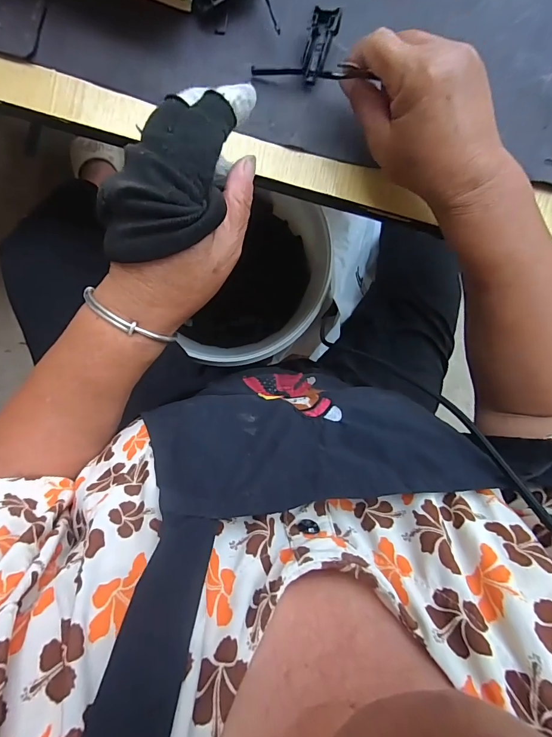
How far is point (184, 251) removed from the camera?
0.639ft

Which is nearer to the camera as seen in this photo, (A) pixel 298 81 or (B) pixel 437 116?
(B) pixel 437 116

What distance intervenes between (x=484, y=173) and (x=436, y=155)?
0.109 ft

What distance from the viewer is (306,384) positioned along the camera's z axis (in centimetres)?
34.6

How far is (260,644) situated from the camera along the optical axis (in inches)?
6.44

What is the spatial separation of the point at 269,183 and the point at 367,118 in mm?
82

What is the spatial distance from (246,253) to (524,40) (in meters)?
0.383

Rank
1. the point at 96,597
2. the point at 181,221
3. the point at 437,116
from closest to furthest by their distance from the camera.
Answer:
the point at 96,597 → the point at 181,221 → the point at 437,116

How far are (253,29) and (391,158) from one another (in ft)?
0.495

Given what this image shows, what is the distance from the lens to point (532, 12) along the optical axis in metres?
0.287

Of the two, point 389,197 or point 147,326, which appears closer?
point 147,326

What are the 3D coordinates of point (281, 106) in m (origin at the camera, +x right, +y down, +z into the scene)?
(0.003, -0.202, 0.272)

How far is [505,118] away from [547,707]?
0.375m

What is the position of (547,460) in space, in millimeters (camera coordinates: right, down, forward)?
(158, 53, 232)

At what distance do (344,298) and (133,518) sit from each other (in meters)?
0.426

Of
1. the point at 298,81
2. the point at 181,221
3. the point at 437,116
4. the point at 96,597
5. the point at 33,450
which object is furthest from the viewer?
the point at 298,81

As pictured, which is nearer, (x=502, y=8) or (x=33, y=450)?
(x=33, y=450)

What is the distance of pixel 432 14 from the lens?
0.934ft

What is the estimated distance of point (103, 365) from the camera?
223mm

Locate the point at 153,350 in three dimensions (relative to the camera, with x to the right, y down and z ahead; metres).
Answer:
(-0.081, -0.012, 0.237)

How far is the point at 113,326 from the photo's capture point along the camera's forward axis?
21.7 centimetres

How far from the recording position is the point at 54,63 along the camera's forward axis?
0.809 ft

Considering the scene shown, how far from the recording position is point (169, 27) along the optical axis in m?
0.255
